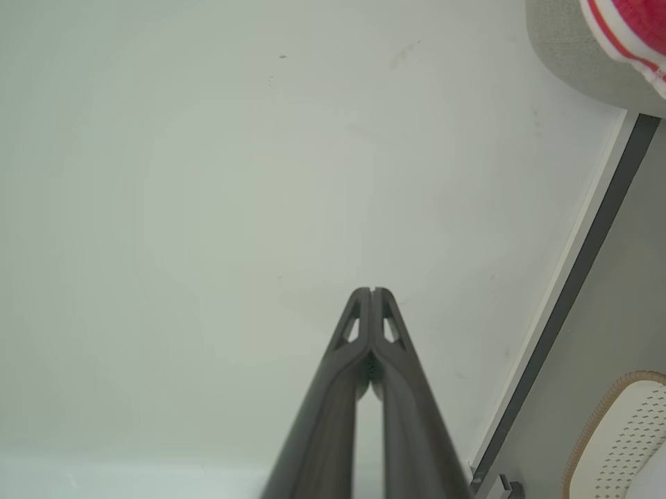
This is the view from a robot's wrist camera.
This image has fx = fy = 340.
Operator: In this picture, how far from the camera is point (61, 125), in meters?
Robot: 0.551 meters.
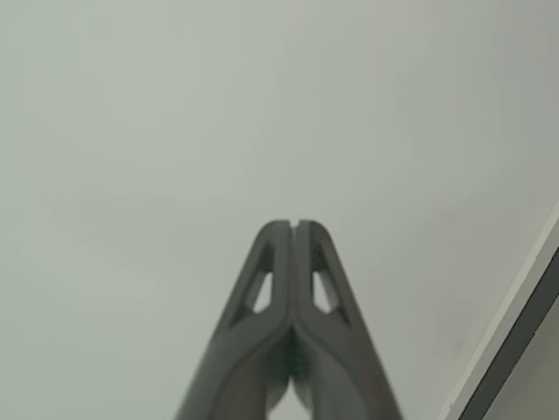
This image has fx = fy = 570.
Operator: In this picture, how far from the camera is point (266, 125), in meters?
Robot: 0.615 meters.
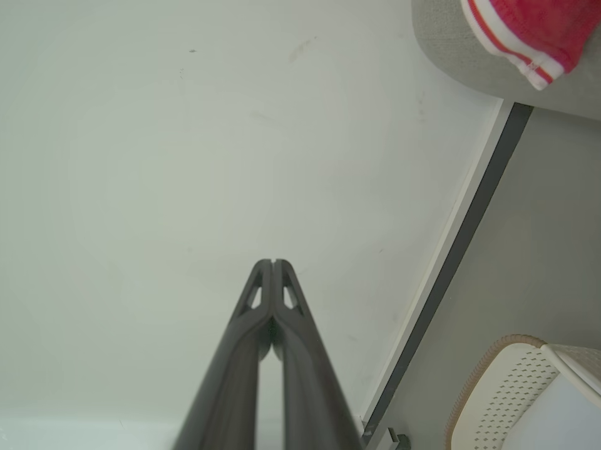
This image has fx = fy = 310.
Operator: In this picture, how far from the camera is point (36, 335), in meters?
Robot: 0.664 meters.
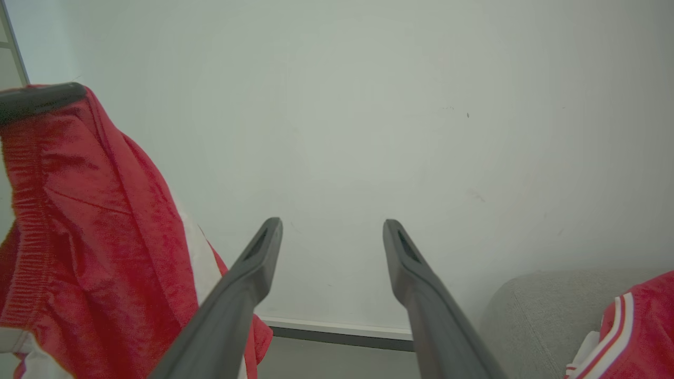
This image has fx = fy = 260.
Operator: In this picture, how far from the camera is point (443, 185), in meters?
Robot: 0.542 meters.
